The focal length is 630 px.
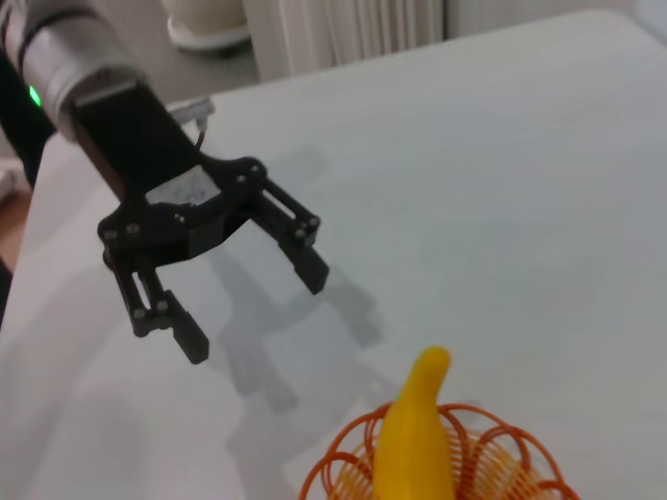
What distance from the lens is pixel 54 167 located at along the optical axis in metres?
0.591

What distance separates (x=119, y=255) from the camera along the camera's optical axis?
273 mm

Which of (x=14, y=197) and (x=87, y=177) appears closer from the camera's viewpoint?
(x=87, y=177)

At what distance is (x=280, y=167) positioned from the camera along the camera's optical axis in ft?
1.774

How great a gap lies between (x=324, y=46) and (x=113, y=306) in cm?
118.8

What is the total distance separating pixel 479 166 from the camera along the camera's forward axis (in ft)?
1.647

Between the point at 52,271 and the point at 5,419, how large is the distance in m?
0.130

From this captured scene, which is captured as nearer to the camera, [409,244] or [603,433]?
[603,433]

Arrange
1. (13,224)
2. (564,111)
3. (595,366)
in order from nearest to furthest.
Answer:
(595,366)
(564,111)
(13,224)

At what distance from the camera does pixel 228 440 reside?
35.7cm

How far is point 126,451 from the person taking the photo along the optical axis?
361 millimetres

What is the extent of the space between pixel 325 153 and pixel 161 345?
22.2cm

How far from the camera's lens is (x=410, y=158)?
523mm

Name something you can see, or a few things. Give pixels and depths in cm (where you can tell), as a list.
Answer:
- basket (500, 449): 29.7 cm
- banana (412, 439)

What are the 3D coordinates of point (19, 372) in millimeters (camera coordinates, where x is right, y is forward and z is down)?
(-209, 416, 79)

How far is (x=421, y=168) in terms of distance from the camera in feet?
1.678

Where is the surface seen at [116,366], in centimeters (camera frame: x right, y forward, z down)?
(-14.4, 40.8, 7.4)

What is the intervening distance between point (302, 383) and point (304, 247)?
11.6 centimetres
